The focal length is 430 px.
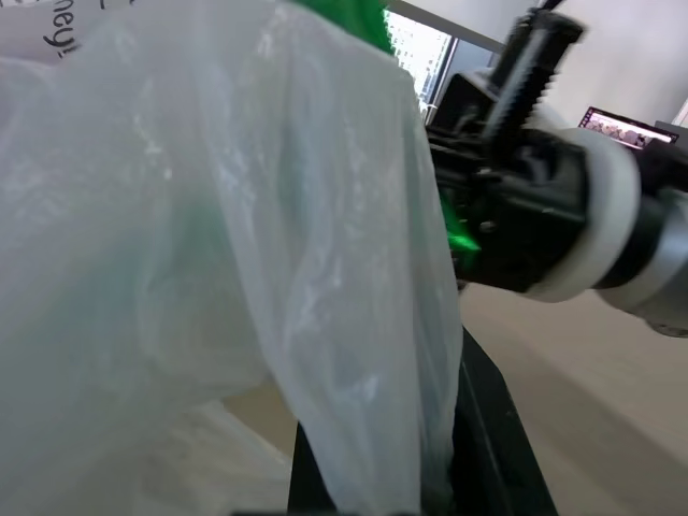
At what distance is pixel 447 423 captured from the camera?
0.216 ft

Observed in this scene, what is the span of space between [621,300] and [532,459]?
11.9 cm

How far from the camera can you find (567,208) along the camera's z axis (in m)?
0.128

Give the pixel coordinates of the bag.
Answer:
[215, 269]

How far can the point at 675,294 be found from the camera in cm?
14.0

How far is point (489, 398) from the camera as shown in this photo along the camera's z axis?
65mm

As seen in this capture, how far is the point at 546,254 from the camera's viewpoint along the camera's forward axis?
0.439ft

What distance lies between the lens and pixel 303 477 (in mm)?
63

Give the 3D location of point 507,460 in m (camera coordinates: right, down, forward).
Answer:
(0.023, 0.028, 0.058)

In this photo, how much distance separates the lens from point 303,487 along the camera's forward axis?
2.44 inches

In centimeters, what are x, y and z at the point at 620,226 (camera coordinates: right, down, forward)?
(8.5, -1.0, 12.7)

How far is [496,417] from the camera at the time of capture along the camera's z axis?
0.206 feet
